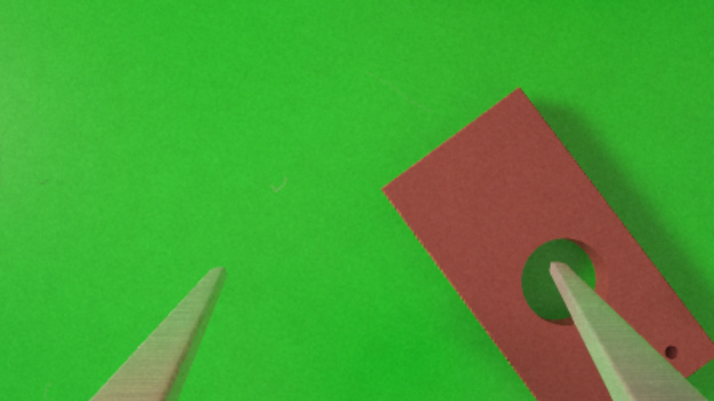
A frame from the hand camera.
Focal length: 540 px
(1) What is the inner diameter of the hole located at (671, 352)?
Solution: around 4 mm
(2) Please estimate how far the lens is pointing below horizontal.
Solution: around 85°
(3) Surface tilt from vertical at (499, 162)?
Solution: around 90°
